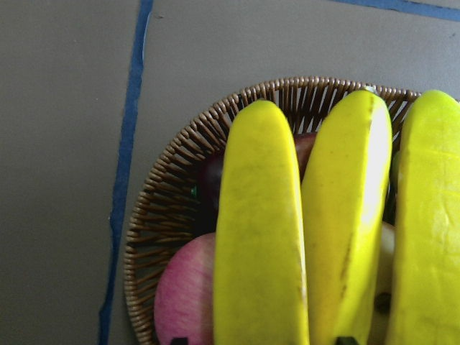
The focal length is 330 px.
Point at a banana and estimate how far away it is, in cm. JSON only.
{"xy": [259, 307], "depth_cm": 13.2}
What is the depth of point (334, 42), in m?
0.258
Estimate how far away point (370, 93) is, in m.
0.169
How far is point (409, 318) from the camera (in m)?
0.137
